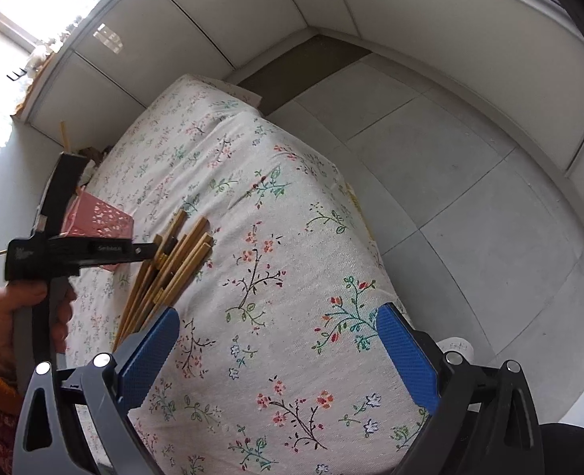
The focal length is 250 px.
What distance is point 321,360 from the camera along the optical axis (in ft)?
0.446

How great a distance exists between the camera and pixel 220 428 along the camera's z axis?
143 millimetres

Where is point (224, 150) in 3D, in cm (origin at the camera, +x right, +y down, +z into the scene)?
(-7.5, -9.8, 25.8)

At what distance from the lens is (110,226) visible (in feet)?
0.886

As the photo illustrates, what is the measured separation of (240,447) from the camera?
0.130 m

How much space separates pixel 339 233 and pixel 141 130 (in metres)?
0.545

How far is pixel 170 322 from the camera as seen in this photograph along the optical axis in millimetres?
98

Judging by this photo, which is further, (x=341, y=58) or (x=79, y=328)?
(x=341, y=58)

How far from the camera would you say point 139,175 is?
370 mm

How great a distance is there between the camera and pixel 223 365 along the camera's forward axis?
164mm

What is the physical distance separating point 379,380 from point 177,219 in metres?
0.242

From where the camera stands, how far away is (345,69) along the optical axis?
0.699 metres

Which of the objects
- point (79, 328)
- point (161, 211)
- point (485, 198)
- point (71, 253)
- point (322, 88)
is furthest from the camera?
point (322, 88)

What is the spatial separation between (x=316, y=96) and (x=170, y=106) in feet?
1.538

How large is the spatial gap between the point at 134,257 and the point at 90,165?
749 mm

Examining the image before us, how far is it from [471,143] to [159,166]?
0.645 meters

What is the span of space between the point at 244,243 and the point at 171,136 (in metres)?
0.292

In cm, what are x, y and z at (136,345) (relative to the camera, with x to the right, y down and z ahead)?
(-5.8, 4.1, 7.3)

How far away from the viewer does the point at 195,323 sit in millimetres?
191

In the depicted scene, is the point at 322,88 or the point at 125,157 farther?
the point at 322,88

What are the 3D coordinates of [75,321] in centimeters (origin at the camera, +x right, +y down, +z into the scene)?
(-43.7, 17.1, 33.1)

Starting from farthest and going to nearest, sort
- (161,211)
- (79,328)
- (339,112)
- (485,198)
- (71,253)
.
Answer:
(339,112), (485,198), (79,328), (161,211), (71,253)

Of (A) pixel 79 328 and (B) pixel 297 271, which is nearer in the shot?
(B) pixel 297 271
